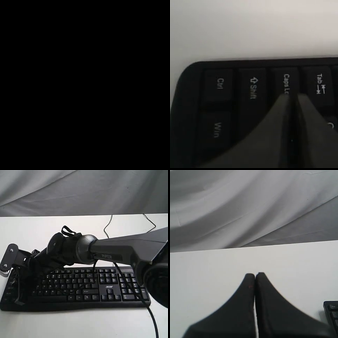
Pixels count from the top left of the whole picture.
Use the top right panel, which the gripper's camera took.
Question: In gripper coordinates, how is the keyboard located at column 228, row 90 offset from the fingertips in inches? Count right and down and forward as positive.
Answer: [-1.4, -0.2, 1.0]

